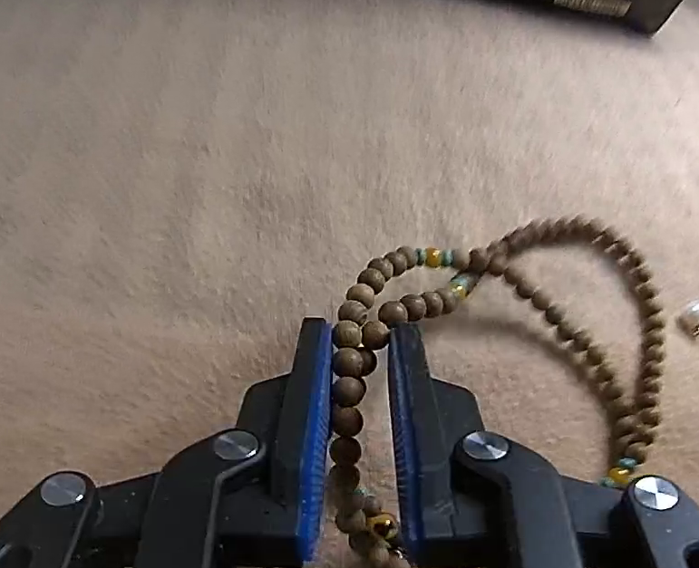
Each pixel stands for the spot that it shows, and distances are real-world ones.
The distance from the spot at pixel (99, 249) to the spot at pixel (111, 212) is 0.014 m.
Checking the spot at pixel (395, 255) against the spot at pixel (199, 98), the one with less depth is the spot at pixel (395, 255).
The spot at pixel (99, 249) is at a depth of 0.161 m.
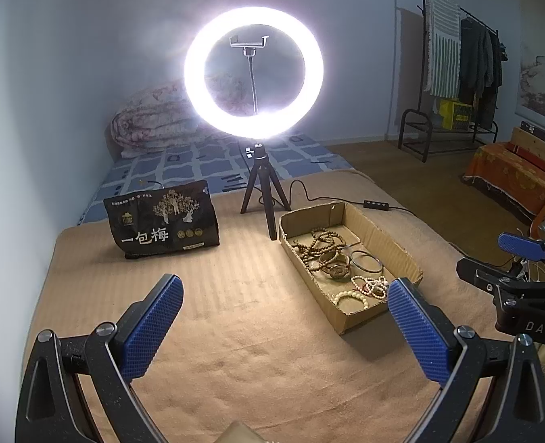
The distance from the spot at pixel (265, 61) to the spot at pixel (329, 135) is 0.809 m.
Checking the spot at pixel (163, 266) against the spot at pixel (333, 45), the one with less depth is the spot at pixel (163, 266).
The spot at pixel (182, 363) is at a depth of 0.311 m.
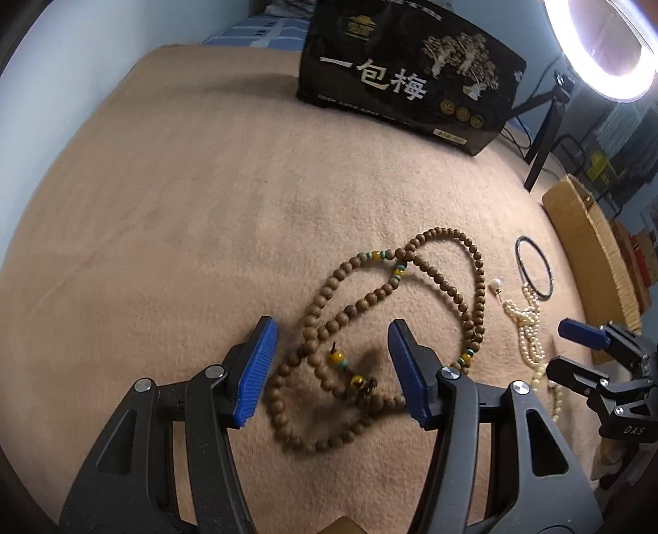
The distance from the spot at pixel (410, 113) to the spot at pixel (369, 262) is 0.183 m.
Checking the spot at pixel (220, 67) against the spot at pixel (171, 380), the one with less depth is the spot at pixel (171, 380).
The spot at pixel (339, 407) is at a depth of 0.107 m.
